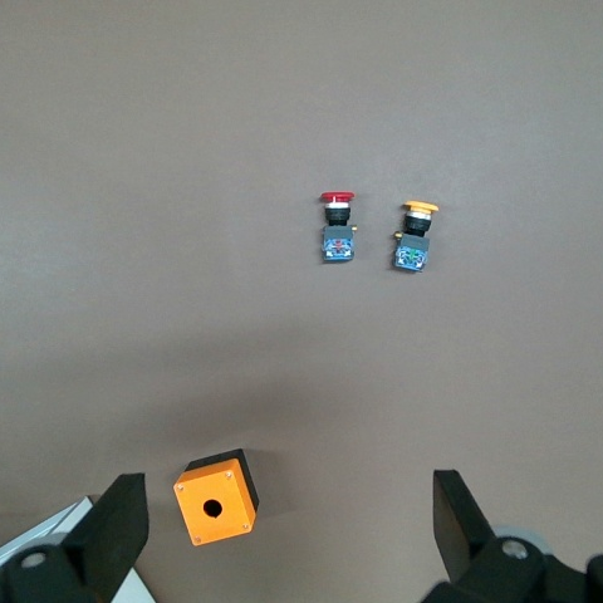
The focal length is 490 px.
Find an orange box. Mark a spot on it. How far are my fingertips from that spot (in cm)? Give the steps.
Where the fingertips would meet: pixel (290, 480), depth ≈ 16.4 cm
Orange box: pixel (216, 496), depth ≈ 54.8 cm
Forward = object depth - fingertip depth = 54.8 - 16.4 = 38.4 cm
Right of the fingertips ≈ -10.9 cm
Down from the fingertips ≈ 15.9 cm
Total distance = sqrt(forward^2 + right^2 + down^2) = sqrt(38.4^2 + (-10.9)^2 + 15.9^2) = 43.0 cm
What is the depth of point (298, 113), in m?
0.56
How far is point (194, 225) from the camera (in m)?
0.58
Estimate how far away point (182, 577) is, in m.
0.63
